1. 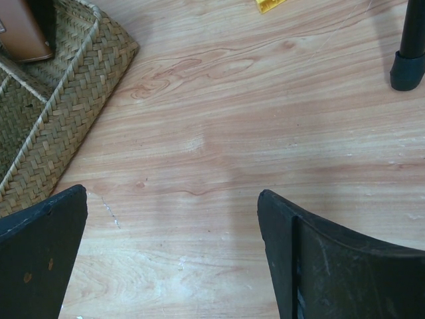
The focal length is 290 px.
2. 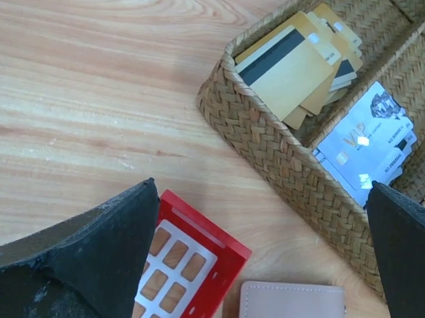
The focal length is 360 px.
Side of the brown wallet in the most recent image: right.
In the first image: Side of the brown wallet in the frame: left.
